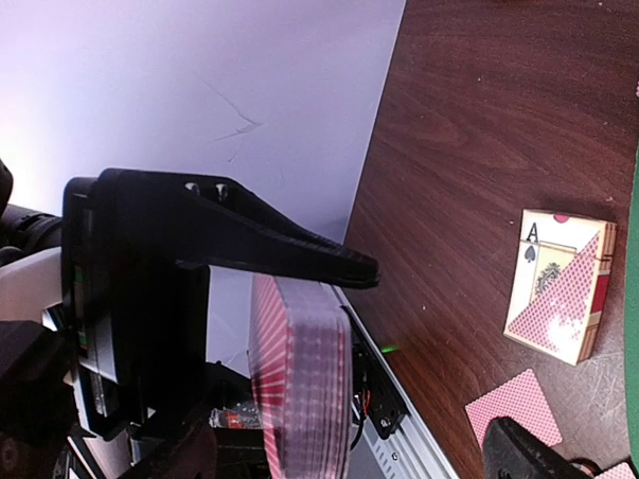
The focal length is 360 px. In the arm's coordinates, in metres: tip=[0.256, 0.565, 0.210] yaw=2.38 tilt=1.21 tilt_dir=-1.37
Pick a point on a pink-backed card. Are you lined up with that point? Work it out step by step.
Pink-backed card: at (519, 400)
Spot straight below the gripper: (350, 444)
Gap right in the image ≈ -0.091 m, ignoring height (the point only appears right of the landing spot because of the viewpoint)
Gap up in the image ≈ -0.040 m, ignoring height (the point only appears above the landing spot because of the viewpoint)
Image right, in the arm's axes = (cos(yaw), sin(yaw)) = (cos(2.38), sin(2.38)) = (-0.724, 0.690)
Image up, in the arm's axes = (-sin(yaw), cos(yaw)) = (-0.690, -0.724)
Move = gap right × image right + gap up × image up = -0.091 × (-0.724, 0.690) + (-0.040) × (-0.690, -0.724) = (0.093, -0.034) m
New position = tip + move = (0.256, 0.565) + (0.093, -0.034) = (0.349, 0.531) m
Distance to move = √(0.093² + (-0.034)²) = 0.099 m
Lined up (within 0.02 m)? 0.099 ≥ 0.02, so no
